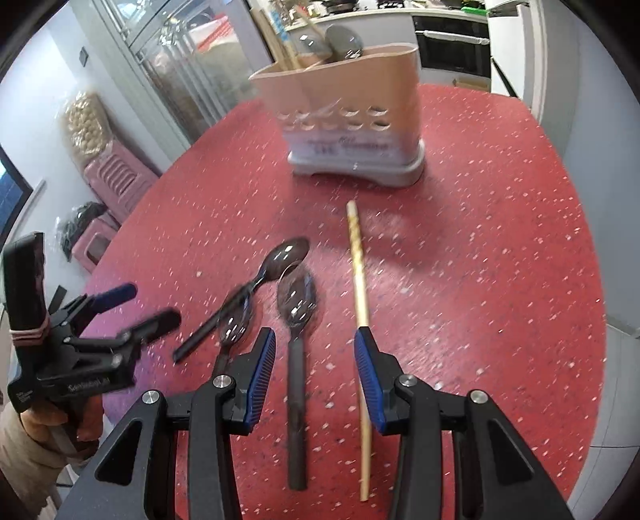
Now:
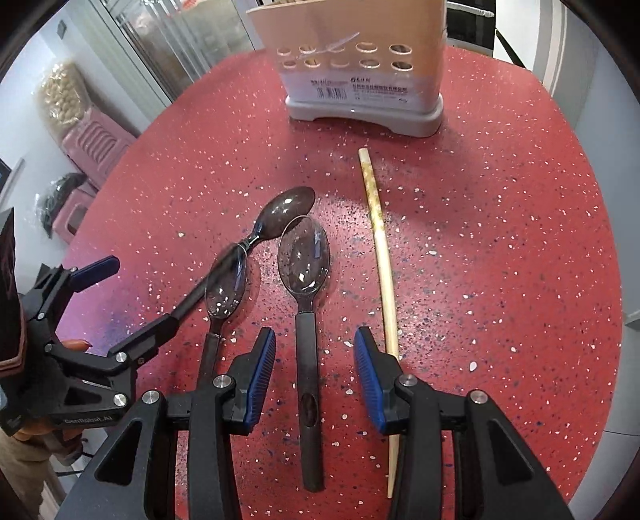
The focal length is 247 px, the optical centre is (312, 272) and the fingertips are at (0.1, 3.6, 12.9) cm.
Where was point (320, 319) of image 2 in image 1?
[308, 346]
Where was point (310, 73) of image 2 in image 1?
[306, 134]
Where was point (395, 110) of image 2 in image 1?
[378, 164]
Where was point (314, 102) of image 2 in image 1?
[311, 159]
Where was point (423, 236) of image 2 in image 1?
[398, 276]
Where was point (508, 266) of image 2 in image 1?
[476, 297]
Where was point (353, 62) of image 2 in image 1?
[340, 123]
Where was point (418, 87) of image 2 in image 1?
[397, 142]
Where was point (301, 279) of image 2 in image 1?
[294, 313]
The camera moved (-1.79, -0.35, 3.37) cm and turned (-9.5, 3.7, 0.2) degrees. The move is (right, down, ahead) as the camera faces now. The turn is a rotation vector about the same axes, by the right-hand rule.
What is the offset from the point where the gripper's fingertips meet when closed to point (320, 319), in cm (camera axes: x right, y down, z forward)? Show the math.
Match in image 1: (308, 346)
Lens distortion: small
With the camera's turn undone = (308, 346) rotated by (9.5, -3.7, -0.2) degrees = (293, 303)
Parallax in x = 293 - 320 = -27 px
Pixels from centre = 293 - 312 = -19 px
Depth = (focal length · move right - pixels from centre · move ahead) / parallax = (247 · (-1.79) - (-19) · 3.37) / (-27) = (-442.13 - (-64.03)) / (-27) = -378.1 / (-27) = 14.0 cm
Right of the camera = (x - centre x) · depth / focal length = (320 - 312) · 14.0 / 247 = 0.5 cm
Down from the camera = (y - centre y) · depth / focal length = (319 - 272) · 14.0 / 247 = 2.7 cm
From the fingertips = (right, down, depth) - fingertips = (0.5, 2.7, 14.0) - (0.1, 3.6, 12.9) = (0.4, -0.9, 1.1) cm
Is that point where the fingertips would close? maybe
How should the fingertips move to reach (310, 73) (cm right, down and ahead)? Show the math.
Match in image 1: (306, 134)
Lens distortion: noticeable, but triangulation still works here
With the camera's turn undone = (306, 134) rotated by (9.5, -3.7, -0.2) degrees = (288, 73)
Parallax in x = 288 - 310 = -22 px
Pixels from centre = 288 - 312 = -24 px
Depth = (focal length · move right - pixels from centre · move ahead) / parallax = (247 · (-1.79) - (-24) · 3.37) / (-22) = (-442.13 - (-80.88)) / (-22) = -361.25 / (-22) = 16.4 cm
Right of the camera ≈ -0.2 cm
Down from the camera ≈ -17.4 cm
From the fingertips = (right, down, depth) - fingertips = (-0.2, -17.4, 16.4) - (0.1, 3.6, 12.9) = (-0.3, -21.0, 3.5) cm
Is that point where the fingertips would close? no
